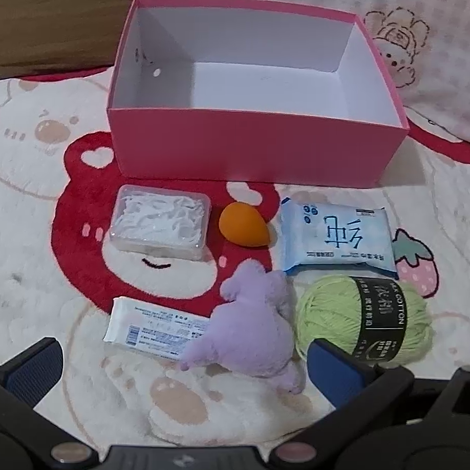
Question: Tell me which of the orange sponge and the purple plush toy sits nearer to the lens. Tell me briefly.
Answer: the purple plush toy

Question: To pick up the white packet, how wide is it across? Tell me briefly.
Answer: The white packet: about 43 mm.

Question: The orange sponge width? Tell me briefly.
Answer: Just about 54 mm.

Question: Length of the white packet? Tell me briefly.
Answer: I'd guess 74 mm.

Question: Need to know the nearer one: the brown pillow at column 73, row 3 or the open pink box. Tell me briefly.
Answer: The closer one is the open pink box.

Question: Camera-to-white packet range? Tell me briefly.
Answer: The white packet sits about 324 mm away.

